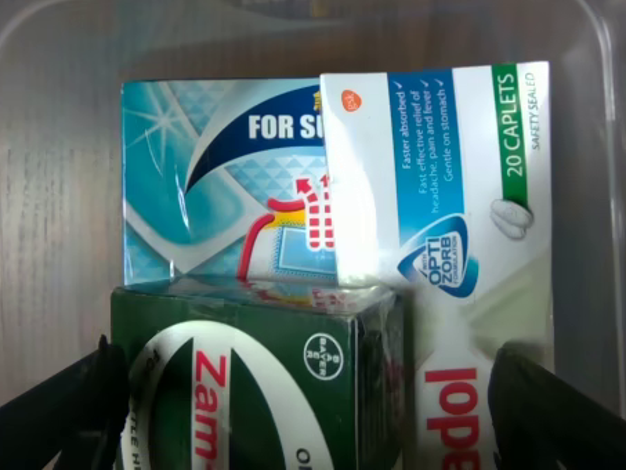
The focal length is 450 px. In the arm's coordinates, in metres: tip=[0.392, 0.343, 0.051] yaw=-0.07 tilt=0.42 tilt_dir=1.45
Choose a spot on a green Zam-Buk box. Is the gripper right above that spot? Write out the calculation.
Green Zam-Buk box: at (267, 360)
Where the gripper would land: (307, 384)
Gap right in the picture ≈ -0.007 m
Gap up in the picture ≈ 0.011 m
Picture right, in the arm's axes = (cos(yaw), sin(yaw)) = (cos(-0.07), sin(-0.07)) = (0.998, -0.070)
Picture up, in the arm's axes = (-sin(yaw), cos(yaw)) = (0.070, 0.998)
Move = gap right · picture right + gap up · picture up = -0.007 · (0.998, -0.070) + 0.011 · (0.070, 0.998) = (-0.006, 0.011) m
Goal = tip + move = (0.392, 0.343) + (-0.006, 0.011) = (0.386, 0.354) m
Length of the move = √((-0.006)² + 0.011²) = 0.013 m
Lined up (within 0.02 m)? 0.013 < 0.02, so yes
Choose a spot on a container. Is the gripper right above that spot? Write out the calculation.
Container: at (6, 54)
Where the gripper would land: (307, 384)
Gap right in the picture ≈ -0.102 m
Gap up in the picture ≈ 0.090 m
Picture right, in the arm's axes = (cos(yaw), sin(yaw)) = (cos(-0.07), sin(-0.07)) = (0.998, -0.070)
Picture up, in the arm's axes = (-sin(yaw), cos(yaw)) = (0.070, 0.998)
Move = gap right · picture right + gap up · picture up = -0.102 · (0.998, -0.070) + 0.090 · (0.070, 0.998) = (-0.095, 0.097) m
Goal = tip + move = (0.392, 0.343) + (-0.095, 0.097) = (0.297, 0.440) m
Length of the move = √((-0.095)² + 0.097²) = 0.136 m
Lined up (within 0.02 m)? 0.136 ≥ 0.02, so no
